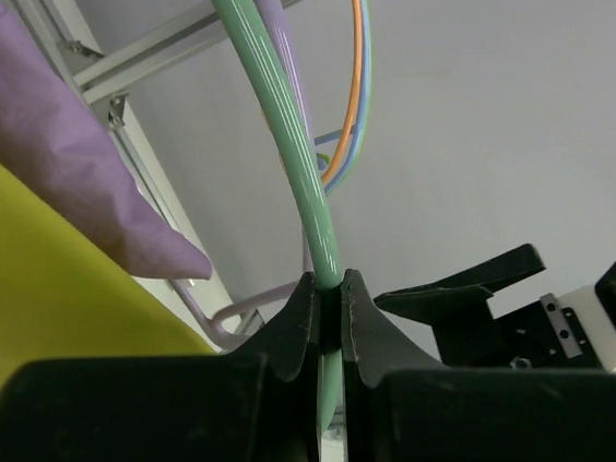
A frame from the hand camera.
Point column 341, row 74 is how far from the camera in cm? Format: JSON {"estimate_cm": 62.5}
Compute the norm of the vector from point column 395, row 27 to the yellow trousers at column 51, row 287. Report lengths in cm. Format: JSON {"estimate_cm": 57.3}
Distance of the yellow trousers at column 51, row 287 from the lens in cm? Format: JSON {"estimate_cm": 11.7}
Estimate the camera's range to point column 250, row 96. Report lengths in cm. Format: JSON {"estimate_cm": 67.3}
